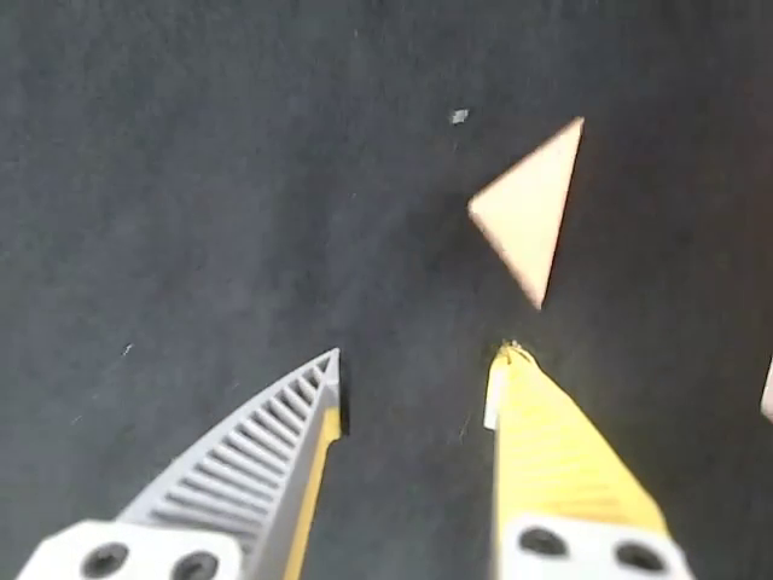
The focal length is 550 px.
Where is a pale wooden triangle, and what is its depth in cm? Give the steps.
Pixel: (532, 210)
Opposite edges: (475, 194), (562, 214)
Apparent span = sqrt((562 - 475)**2 + (214 - 194)**2) = 89 px
True span ~ 2.4 cm
Depth = focal length * true span / apparent span = 550 * 2.4 / 89 = 14.8 cm
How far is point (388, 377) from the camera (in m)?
0.17
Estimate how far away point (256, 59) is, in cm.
14.4
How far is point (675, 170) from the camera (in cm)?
14.5
